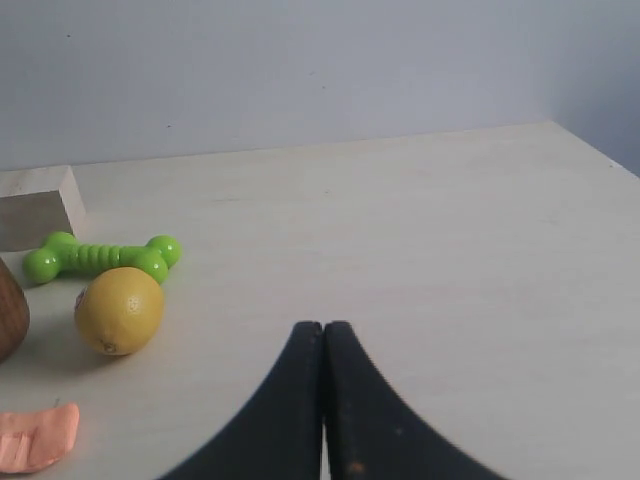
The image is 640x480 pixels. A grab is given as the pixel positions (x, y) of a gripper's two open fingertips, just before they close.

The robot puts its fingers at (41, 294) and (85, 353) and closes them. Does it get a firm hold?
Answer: No

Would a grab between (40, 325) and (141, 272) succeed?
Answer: No

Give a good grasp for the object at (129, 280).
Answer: [[62, 330], [181, 302]]

